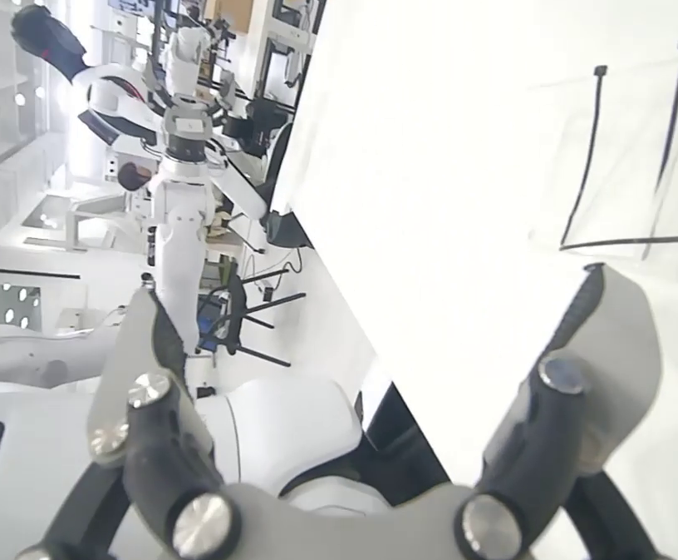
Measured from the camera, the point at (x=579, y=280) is 20.7 cm away.
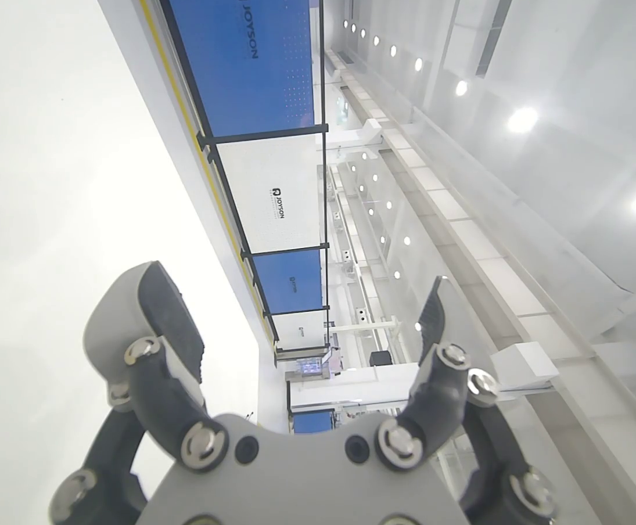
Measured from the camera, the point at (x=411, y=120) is 501.8 cm away.
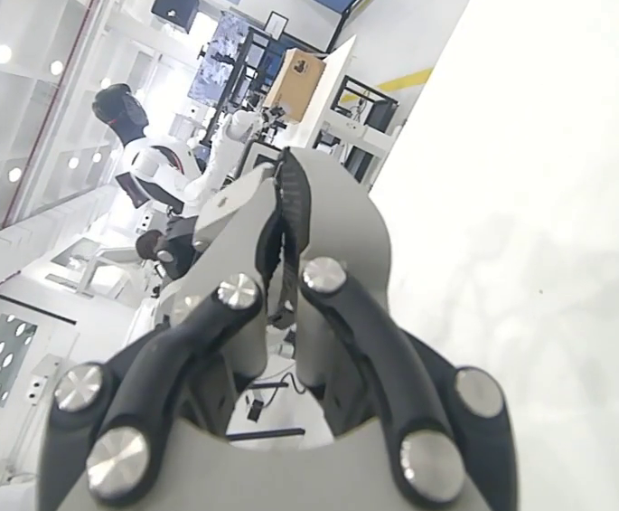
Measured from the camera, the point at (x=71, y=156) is 507.1 cm away.
